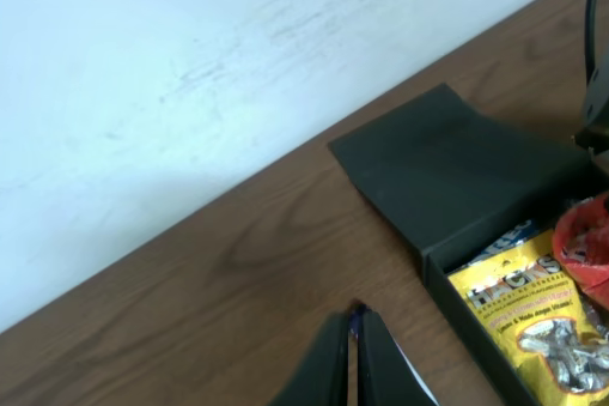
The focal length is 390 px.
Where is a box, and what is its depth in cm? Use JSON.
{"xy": [457, 175], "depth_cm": 43.0}
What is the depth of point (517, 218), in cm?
39.5
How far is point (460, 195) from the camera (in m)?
0.409
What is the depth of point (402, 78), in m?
0.644
